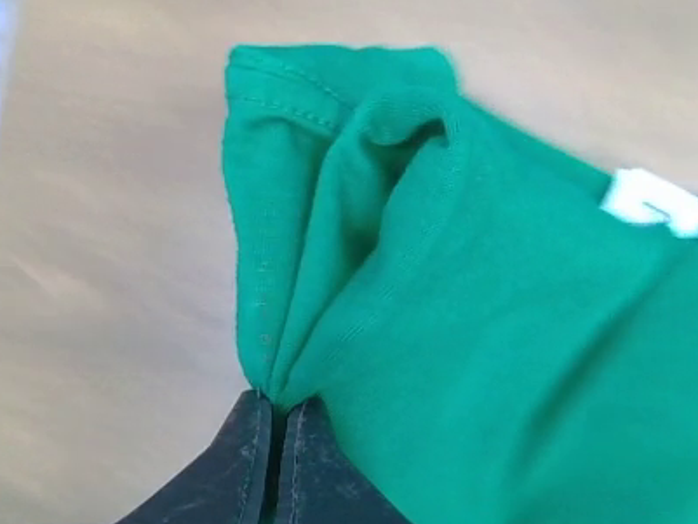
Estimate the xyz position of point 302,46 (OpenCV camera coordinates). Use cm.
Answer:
(-1.7, -7.6, 24.9)

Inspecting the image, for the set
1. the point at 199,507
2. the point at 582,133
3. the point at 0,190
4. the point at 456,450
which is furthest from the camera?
the point at 0,190

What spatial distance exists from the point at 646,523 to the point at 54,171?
261 mm

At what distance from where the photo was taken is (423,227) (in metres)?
0.218

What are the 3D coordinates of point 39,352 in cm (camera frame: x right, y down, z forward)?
(-13.1, 3.8, 27.8)

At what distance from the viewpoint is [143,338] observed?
0.884 feet

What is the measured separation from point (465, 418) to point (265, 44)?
15.8 centimetres

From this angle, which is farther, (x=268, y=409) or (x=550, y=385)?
(x=550, y=385)

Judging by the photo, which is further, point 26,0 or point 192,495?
point 26,0

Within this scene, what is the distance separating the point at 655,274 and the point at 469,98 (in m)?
0.089

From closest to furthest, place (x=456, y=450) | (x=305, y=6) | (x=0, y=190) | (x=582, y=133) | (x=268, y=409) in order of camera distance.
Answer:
(x=268, y=409)
(x=456, y=450)
(x=582, y=133)
(x=305, y=6)
(x=0, y=190)

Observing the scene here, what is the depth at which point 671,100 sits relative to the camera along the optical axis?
0.788 feet

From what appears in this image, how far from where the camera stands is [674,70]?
0.790ft

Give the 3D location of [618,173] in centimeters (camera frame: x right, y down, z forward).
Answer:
(9.2, -3.0, 24.1)

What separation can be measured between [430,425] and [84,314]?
0.493 feet

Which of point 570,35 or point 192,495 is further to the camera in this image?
point 570,35

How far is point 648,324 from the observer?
23.4 cm

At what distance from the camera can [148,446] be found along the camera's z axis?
0.871 feet

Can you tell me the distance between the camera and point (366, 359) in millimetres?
214

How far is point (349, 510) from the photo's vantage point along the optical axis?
0.262 feet

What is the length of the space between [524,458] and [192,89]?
186 mm

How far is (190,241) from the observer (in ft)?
0.880

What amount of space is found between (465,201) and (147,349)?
0.137 m
